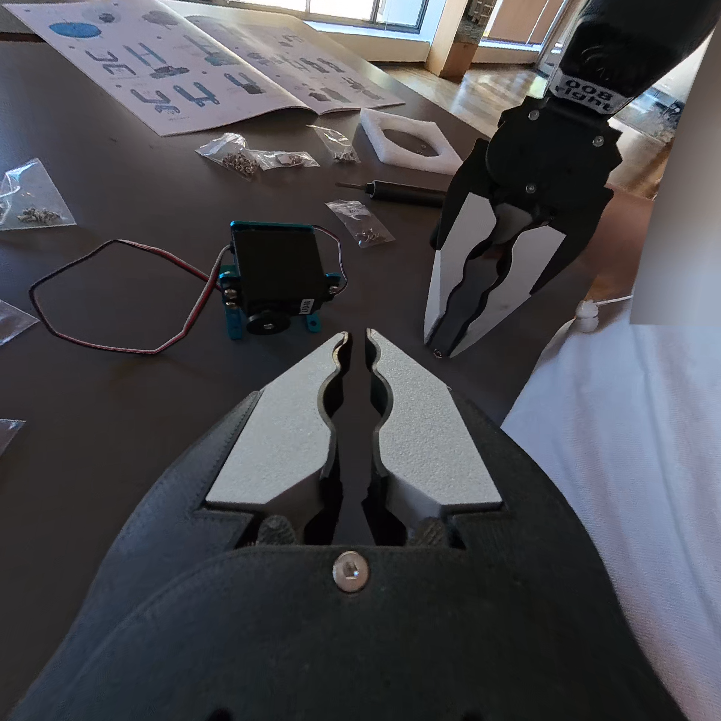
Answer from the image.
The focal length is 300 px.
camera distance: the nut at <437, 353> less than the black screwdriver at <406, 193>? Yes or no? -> yes
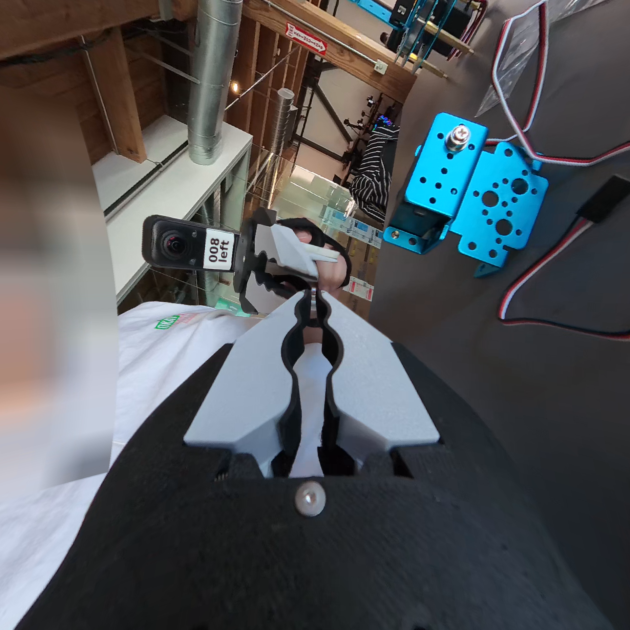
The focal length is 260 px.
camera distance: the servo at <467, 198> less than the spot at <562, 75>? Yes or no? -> yes
